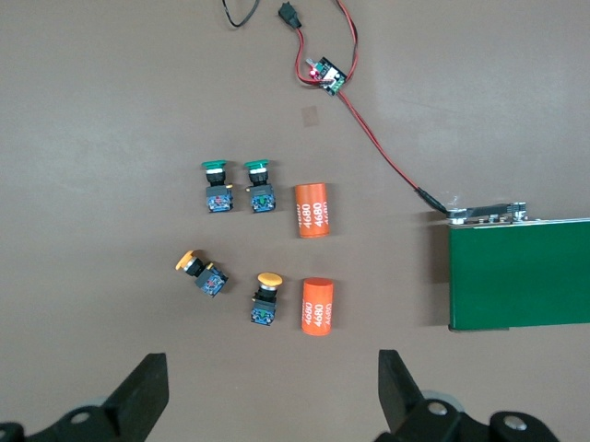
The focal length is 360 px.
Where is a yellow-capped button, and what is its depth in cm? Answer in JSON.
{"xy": [271, 280], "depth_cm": 56.3}
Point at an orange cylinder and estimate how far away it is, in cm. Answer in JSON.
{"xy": [310, 195], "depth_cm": 52.6}
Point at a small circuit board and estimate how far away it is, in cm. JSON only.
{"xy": [323, 69], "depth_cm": 53.0}
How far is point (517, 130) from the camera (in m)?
0.54
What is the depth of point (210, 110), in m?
0.55
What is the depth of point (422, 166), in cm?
55.1
